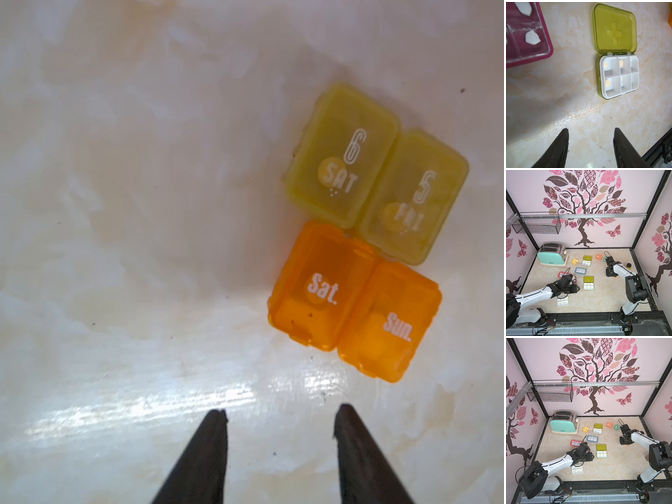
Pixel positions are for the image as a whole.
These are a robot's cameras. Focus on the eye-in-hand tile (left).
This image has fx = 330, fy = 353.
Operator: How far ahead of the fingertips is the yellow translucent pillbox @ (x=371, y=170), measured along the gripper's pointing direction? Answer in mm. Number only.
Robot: 57
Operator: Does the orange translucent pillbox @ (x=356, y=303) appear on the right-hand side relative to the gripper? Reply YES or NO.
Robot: YES
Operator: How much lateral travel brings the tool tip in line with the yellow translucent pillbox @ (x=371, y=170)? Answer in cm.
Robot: right: 3.1
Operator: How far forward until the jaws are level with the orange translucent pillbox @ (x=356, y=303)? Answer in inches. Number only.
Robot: 1.5
